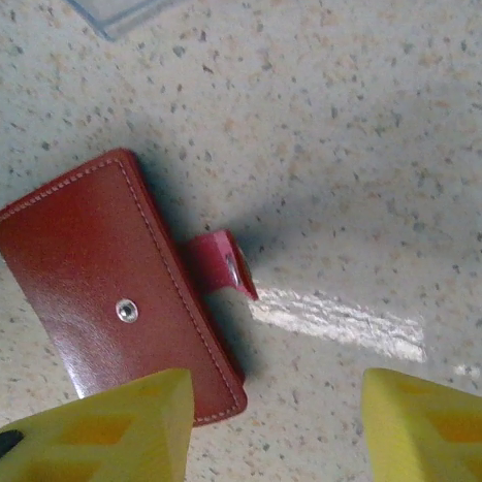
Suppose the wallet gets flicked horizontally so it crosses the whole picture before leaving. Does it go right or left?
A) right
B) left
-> A
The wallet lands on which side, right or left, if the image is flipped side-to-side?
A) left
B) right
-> B
